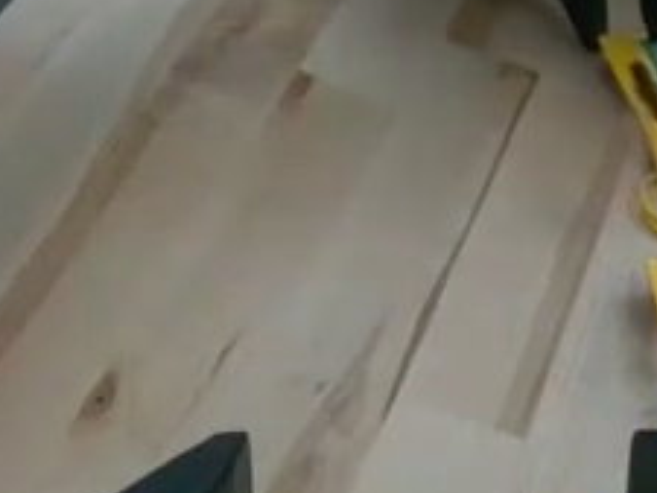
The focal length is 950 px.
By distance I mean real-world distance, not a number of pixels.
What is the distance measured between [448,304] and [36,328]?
0.136 meters

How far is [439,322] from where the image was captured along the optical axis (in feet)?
1.041

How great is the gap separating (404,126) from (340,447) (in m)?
0.132

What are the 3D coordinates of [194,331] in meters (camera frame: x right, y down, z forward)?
(-0.044, 0.028, 0.310)

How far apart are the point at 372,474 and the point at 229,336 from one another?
6.5 centimetres

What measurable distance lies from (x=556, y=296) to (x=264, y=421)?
0.363ft

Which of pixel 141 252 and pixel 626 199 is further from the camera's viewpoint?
pixel 626 199

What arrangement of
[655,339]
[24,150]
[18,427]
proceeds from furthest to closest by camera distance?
[24,150]
[655,339]
[18,427]

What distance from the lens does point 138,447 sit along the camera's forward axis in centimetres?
28.7

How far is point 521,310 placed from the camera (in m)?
0.321

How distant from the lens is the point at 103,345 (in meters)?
0.306

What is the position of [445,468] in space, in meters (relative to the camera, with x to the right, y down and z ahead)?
(0.036, 0.069, 0.289)

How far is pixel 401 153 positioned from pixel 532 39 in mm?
85

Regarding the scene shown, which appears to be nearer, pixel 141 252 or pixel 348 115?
pixel 141 252

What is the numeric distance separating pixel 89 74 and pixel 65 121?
0.024 meters

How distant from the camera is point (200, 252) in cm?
32.7

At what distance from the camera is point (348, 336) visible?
31.3cm

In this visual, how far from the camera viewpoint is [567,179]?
0.354m

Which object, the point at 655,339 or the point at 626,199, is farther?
the point at 626,199

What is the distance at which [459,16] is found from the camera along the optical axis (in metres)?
0.398

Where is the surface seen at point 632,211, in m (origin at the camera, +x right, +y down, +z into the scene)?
(0.113, -0.013, 0.348)

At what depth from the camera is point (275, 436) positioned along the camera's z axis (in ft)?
0.956

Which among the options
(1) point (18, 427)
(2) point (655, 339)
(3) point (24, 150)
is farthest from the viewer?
(3) point (24, 150)
